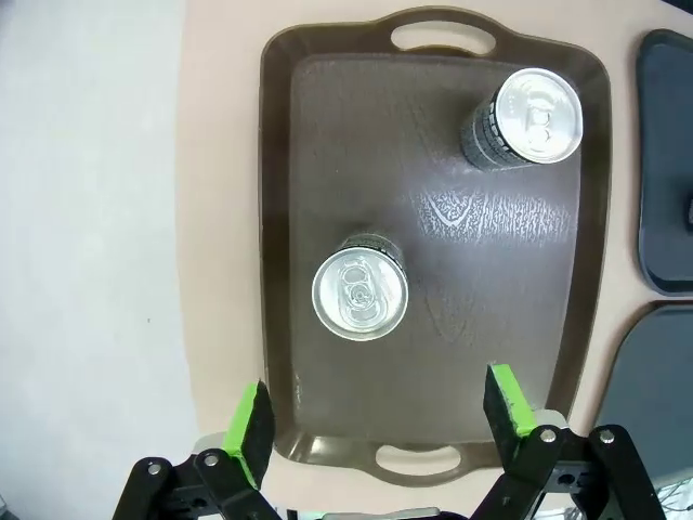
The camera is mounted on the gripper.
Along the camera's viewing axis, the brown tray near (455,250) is 314 millimetres out.
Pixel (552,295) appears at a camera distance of 314 millimetres.
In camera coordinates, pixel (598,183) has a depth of 278 millimetres.
